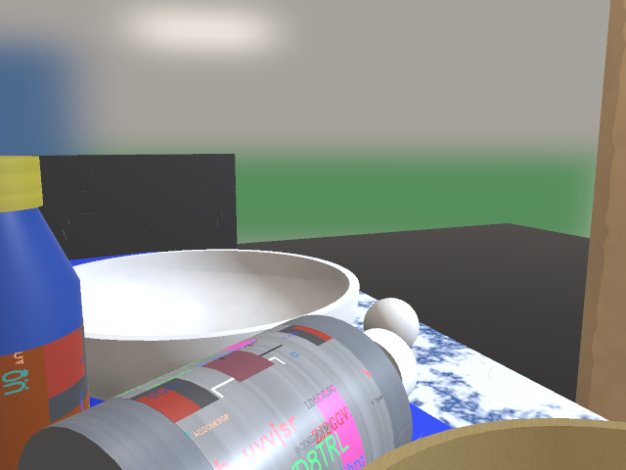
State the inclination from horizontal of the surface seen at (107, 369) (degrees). about 79 degrees
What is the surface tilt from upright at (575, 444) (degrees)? about 5 degrees
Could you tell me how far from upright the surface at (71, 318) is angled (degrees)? about 0 degrees
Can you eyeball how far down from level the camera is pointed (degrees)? about 10 degrees
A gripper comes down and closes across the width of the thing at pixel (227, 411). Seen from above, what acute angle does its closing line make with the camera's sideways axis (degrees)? about 35 degrees
